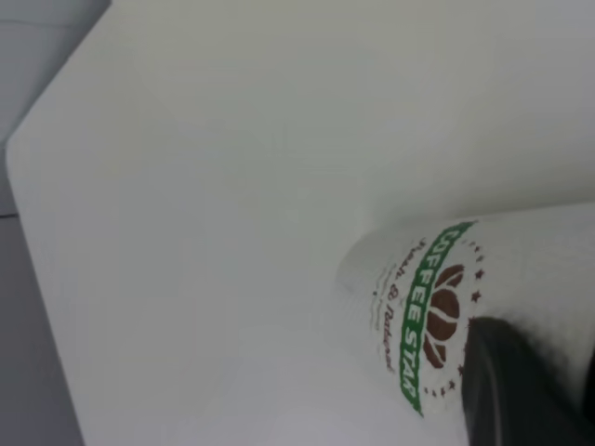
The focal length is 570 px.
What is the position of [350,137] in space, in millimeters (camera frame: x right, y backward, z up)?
(22, -267, 43)

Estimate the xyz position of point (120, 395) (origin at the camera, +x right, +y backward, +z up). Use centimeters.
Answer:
(-14.4, -45.0, -13.0)

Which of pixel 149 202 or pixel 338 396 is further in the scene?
pixel 149 202

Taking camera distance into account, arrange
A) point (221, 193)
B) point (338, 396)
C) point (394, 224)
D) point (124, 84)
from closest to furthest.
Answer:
point (394, 224)
point (338, 396)
point (221, 193)
point (124, 84)

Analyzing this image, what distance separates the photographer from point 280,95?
0.961 ft

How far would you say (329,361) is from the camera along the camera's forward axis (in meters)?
0.295

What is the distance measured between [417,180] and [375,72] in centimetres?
5.2

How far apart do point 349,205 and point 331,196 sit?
12 mm

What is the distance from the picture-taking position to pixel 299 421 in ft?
1.037

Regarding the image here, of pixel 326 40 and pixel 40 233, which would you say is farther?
pixel 40 233

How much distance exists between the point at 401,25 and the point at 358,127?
0.155ft

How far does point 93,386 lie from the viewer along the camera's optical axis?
0.480 meters

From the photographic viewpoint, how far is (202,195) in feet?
1.137

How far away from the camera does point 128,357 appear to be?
433 millimetres

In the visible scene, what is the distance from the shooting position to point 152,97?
1.197 ft

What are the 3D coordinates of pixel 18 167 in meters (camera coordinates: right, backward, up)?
(-0.259, -0.521, 0.056)

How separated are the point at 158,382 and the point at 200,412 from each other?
48 millimetres

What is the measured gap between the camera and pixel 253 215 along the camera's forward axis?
1.047ft

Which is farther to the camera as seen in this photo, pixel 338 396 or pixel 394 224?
pixel 338 396

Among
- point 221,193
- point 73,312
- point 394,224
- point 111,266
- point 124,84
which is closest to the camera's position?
point 394,224

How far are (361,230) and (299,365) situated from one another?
8.9 centimetres

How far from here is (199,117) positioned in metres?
0.338

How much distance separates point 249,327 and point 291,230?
71mm
